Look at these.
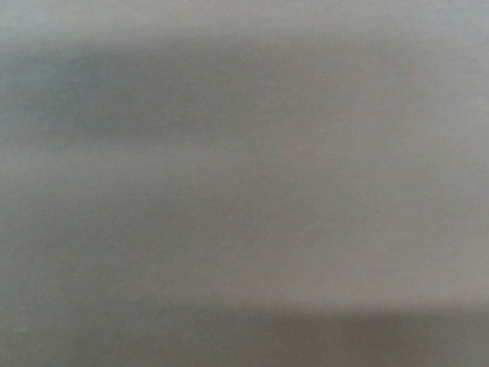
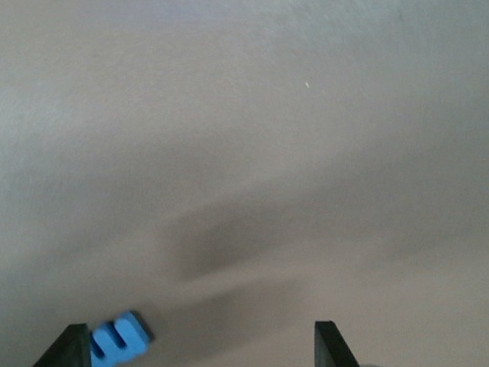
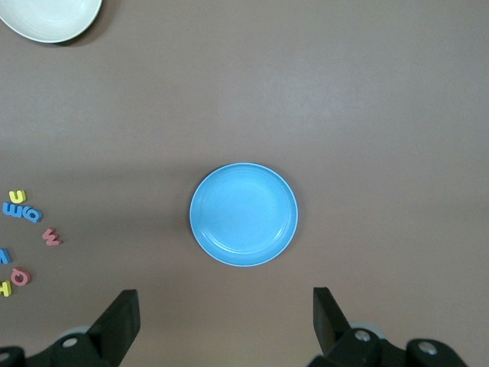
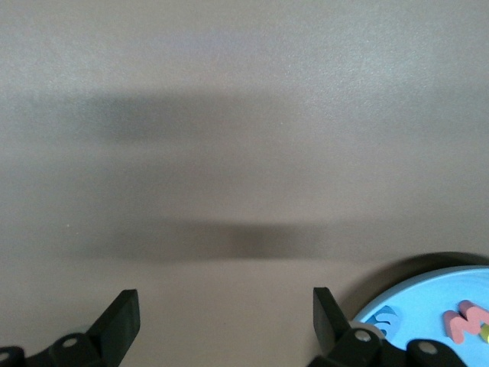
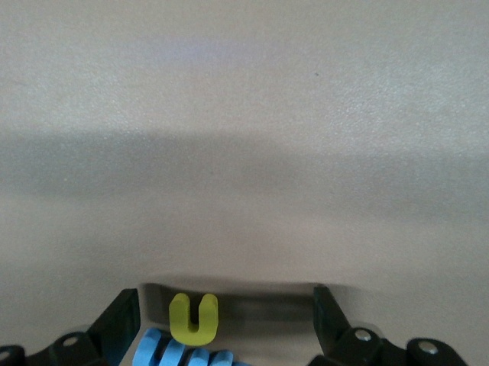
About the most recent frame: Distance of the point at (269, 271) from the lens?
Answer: 5.8 in.
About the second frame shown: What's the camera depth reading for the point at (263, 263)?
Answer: 8.1 in.
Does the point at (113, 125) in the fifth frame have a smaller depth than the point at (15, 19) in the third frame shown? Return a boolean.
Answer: True
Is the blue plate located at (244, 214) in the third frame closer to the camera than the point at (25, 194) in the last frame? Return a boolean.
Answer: False
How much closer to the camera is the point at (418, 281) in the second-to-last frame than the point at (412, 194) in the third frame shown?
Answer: 13.9 in.
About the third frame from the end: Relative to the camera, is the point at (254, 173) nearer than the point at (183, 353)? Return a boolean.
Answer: True
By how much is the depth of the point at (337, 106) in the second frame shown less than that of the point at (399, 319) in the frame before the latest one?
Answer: 1.6 in.
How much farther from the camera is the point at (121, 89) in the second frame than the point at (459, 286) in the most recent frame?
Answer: 1.4 in.
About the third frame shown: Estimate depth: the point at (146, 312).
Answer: 23.9 in.
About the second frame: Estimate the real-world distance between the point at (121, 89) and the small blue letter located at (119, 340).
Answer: 5.3 in.
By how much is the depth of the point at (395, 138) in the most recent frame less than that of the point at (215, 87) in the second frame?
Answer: 1.9 in.
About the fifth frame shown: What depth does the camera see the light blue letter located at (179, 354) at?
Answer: 5.8 in.
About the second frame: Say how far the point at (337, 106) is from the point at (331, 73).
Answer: 0.6 in.
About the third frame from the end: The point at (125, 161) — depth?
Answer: 21.6 in.
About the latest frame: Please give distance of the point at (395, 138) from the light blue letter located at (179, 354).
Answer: 5.8 in.
